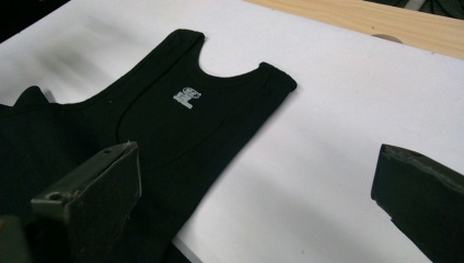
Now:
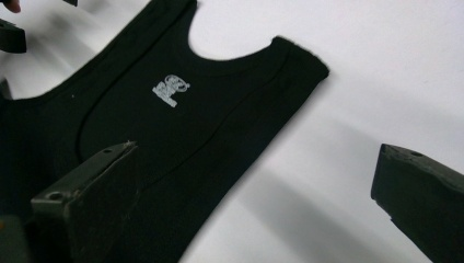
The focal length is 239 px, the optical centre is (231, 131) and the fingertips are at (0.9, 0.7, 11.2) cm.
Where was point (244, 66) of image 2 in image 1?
[240, 81]
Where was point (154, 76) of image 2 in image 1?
[174, 87]
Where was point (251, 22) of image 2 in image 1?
[244, 52]
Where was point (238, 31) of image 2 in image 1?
[235, 58]
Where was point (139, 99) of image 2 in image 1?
[163, 103]
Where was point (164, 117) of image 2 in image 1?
[183, 116]
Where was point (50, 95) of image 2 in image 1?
[92, 101]
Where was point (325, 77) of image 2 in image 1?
[294, 89]
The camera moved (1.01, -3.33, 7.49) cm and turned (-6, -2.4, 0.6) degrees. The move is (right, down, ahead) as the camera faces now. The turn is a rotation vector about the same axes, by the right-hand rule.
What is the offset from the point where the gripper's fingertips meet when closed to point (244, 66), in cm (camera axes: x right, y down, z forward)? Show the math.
In image 1: (240, 81)
Lens distortion: small
Corrected for the turn = (240, 81) rotated by (6, 2.4, -0.6) degrees = (250, 54)
Parallax in y = 54 - 66 = -12 px
Pixels from centre = 54 - 131 = -77 px
Depth = (focal length · move down - pixels from centre · move ahead) / parallax = (239 · (-3.33) - (-77) · 7.49) / (-12) = (-795.87 - (-576.73)) / (-12) = -219.14 / (-12) = 18.3 cm
Right of the camera = (x - centre x) · depth / focal length = (244 - 231) · 18.3 / 239 = 1.0 cm
Down from the camera = (y - centre y) · depth / focal length = (66 - 131) · 18.3 / 239 = -5.0 cm
From the fingertips = (right, down, depth) - fingertips = (1.0, -5.0, 18.3) - (0.9, 0.7, 11.2) = (0.1, -5.7, 7.1) cm
Between the fingers? no
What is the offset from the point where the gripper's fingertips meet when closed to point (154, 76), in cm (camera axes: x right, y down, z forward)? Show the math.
In image 1: (174, 87)
Lens distortion: small
Corrected for the turn = (174, 87) rotated by (6, 2.4, -0.6) degrees = (183, 62)
Parallax in x = 183 - 154 = 29 px
Pixels from centre = 183 - 231 = -48 px
Depth = (focal length · move right - pixels from centre · move ahead) / parallax = (239 · 1.01 - (-48) · 7.49) / 29 = (241.39 - (-359.52)) / 29 = 600.91 / 29 = 20.7 cm
Right of the camera = (x - centre x) · depth / focal length = (154 - 231) · 20.7 / 239 = -6.7 cm
Down from the camera = (y - centre y) · depth / focal length = (76 - 131) · 20.7 / 239 = -4.8 cm
From the fingertips = (right, down, depth) - fingertips = (-6.7, -4.8, 20.7) - (0.9, 0.7, 11.2) = (-7.6, -5.5, 9.5) cm
Between the fingers? no
